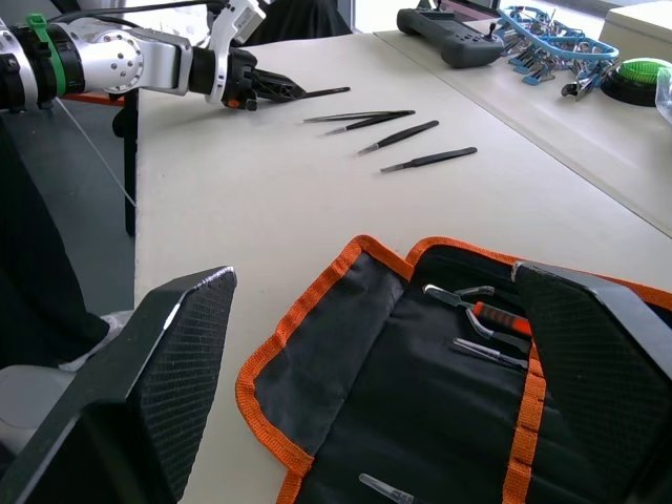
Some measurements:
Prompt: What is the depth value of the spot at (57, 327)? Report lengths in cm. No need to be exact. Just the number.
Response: 94

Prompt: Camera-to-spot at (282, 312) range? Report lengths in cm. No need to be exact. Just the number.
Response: 25

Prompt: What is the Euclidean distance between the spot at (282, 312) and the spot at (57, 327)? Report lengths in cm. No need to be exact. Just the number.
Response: 93

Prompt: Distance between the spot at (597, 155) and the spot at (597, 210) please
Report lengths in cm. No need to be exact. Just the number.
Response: 9

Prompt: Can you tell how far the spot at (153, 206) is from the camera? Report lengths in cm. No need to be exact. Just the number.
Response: 34

